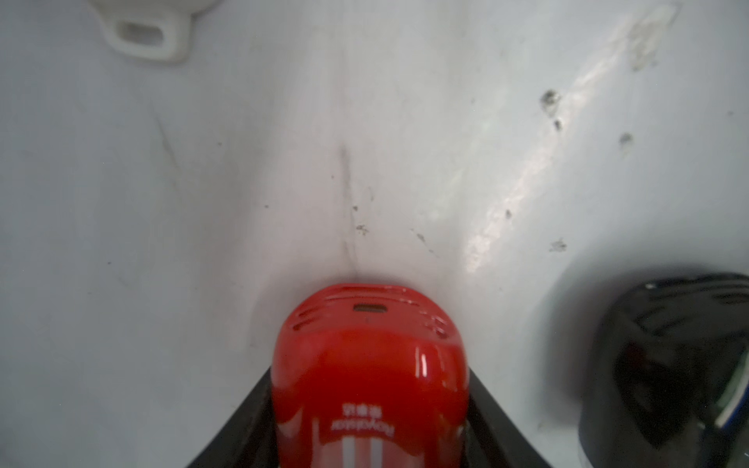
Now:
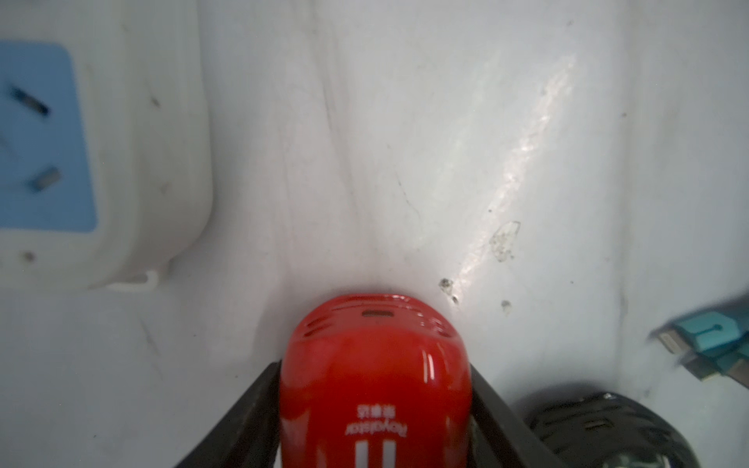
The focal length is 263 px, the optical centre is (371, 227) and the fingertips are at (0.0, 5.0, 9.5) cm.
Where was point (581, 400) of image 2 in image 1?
[694, 279]
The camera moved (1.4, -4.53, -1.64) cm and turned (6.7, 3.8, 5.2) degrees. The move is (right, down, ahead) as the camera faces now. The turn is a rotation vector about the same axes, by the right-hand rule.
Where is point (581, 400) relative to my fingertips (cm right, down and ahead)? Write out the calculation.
Same point in image 1: (694, 279)
Lens distortion: small
Without the rotation = (694, 279) rotated by (-6.7, -3.8, -5.2) degrees = (664, 279)
Disparity in y = 279 - 400 = -121 px
Pixels from centre = 279 - 227 = 52 px
Depth = (focal length * move down - pixels from centre * move ahead) / disparity = (263 * (-4.53) - 52 * (-1.64)) / (-121) = (-1191.39 - (-85.28)) / (-121) = -1106.11 / (-121) = 9.1 cm
Right of the camera ≈ 7.3 cm
Down from the camera ≈ 5.6 cm
From the fingertips = (right, down, depth) - fingertips = (7.3, 5.6, 9.1) - (0.0, 5.0, 9.5) = (7.3, 0.6, -0.4) cm
Would closing now pinch that exact spot? no
